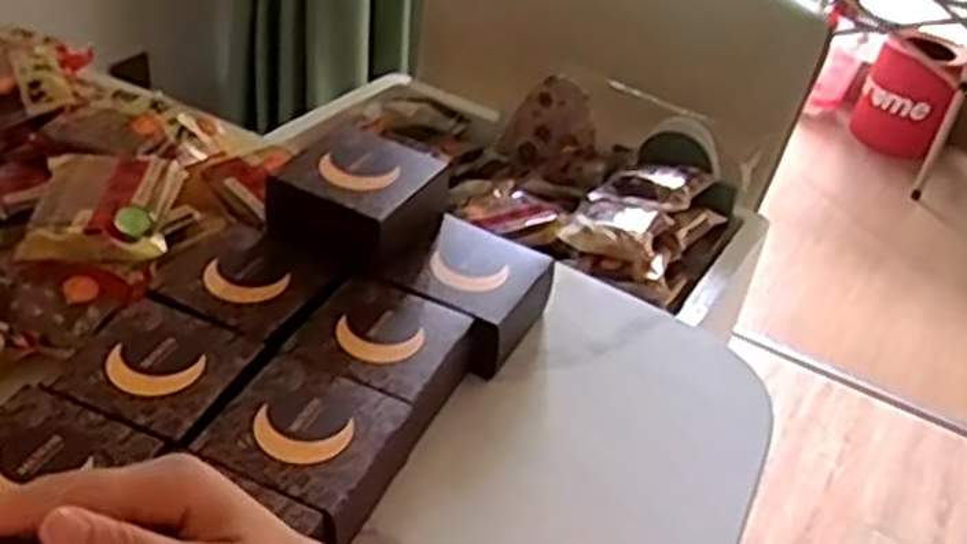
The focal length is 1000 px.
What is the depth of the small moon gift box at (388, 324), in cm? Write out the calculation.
Edge pixels: (313, 315), (465, 374)
Actual size ≈ 9.7 cm
Size in the image = √((465 - 313)² + (374 - 315)²) = 163 px
Depth = focal length × actual size / size in the image = 1000 × 9.7 / 163 = 59.5 cm
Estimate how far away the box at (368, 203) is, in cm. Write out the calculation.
Edge pixels: (276, 171), (438, 228)
Actual size ≈ 11.2 cm
Size in the image = √((438 - 276)² + (228 - 171)²) = 172 px
Depth = focal length × actual size / size in the image = 1000 × 11.2 / 172 = 65.1 cm
